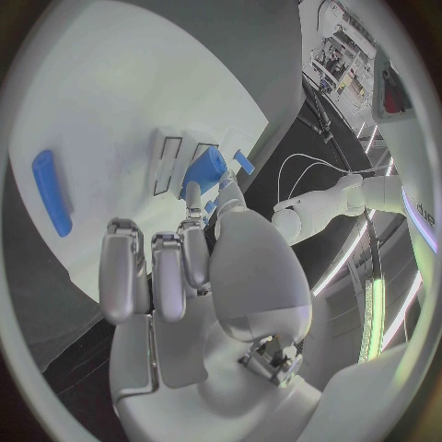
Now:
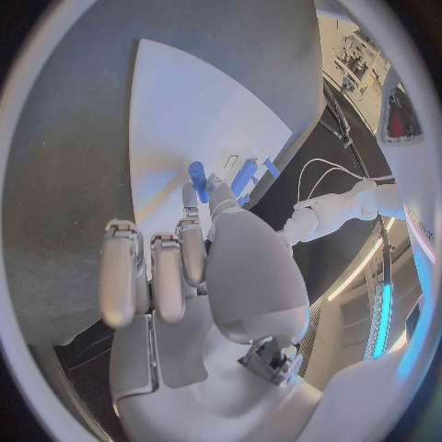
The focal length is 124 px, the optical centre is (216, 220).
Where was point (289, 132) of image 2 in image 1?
[265, 120]
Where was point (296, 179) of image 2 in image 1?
[274, 177]
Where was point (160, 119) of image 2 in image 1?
out of view
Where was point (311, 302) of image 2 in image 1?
hidden
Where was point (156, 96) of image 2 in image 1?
out of view
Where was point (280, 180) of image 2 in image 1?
[258, 180]
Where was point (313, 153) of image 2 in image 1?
[292, 149]
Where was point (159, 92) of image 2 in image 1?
out of view
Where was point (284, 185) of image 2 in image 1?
[262, 185]
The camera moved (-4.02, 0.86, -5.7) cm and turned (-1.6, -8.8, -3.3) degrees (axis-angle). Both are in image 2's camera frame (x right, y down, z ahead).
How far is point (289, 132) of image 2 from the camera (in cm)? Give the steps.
In image 1: (265, 120)
Lens distortion: too large to triangulate
Estimated depth: about 26.9 cm
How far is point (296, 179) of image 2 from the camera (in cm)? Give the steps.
In image 1: (274, 177)
Lens distortion: too large to triangulate
Estimated depth: about 66.4 cm
